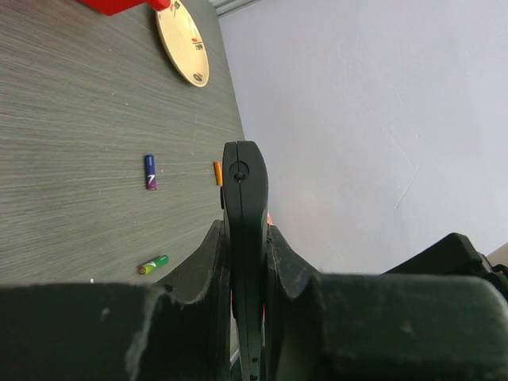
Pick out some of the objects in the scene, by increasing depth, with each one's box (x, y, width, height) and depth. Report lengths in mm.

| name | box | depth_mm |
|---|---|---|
| green and yellow marker | [138, 256, 31, 19] | 327 |
| blue and purple marker | [144, 154, 13, 36] | 373 |
| yellow oval plate | [156, 0, 54, 87] | 532 |
| orange marker | [214, 161, 8, 25] | 563 |

